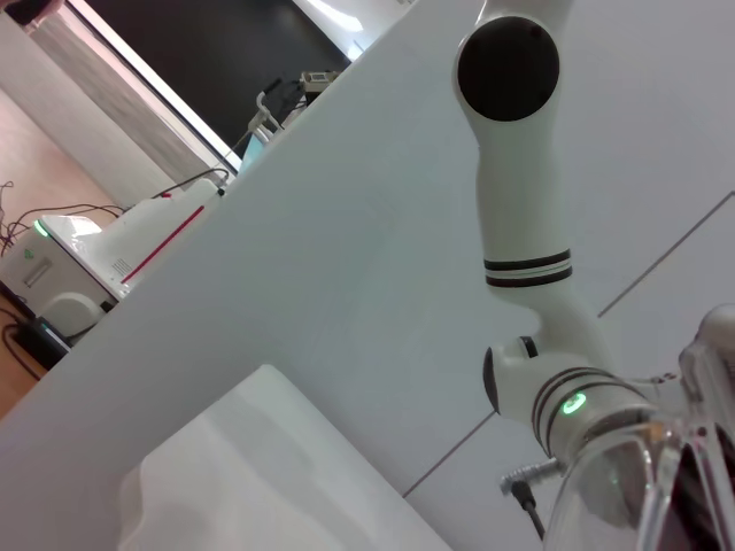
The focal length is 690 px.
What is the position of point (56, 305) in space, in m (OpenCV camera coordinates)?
(-0.803, 0.071, 1.771)

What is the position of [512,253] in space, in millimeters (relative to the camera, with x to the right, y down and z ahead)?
(83, -15, 420)

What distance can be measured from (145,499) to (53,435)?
49.1cm

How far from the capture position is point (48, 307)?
5.817 ft

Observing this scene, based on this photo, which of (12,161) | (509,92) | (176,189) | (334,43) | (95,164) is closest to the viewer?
(509,92)

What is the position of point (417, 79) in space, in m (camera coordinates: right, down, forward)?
(0.045, -0.210, 0.739)

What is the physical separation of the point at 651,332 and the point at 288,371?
1.278 feet

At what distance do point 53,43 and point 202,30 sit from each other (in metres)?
0.826

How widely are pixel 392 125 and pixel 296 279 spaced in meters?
0.196

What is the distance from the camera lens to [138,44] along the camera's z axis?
13.853 feet

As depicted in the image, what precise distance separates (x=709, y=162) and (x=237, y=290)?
0.513 meters

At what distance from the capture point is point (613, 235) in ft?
2.393

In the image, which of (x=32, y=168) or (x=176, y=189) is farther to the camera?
(x=32, y=168)

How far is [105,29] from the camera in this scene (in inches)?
166.47

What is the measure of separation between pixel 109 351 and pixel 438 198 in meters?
0.403

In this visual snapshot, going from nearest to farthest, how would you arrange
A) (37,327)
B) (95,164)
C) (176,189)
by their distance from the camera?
(37,327), (176,189), (95,164)

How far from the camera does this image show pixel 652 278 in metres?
0.730

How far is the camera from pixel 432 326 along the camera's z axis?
75.5 centimetres

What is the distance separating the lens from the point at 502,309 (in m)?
0.747

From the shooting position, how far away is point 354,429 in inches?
30.28

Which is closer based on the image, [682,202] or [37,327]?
[682,202]

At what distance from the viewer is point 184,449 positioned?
453mm

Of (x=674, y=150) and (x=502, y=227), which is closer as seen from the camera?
(x=502, y=227)
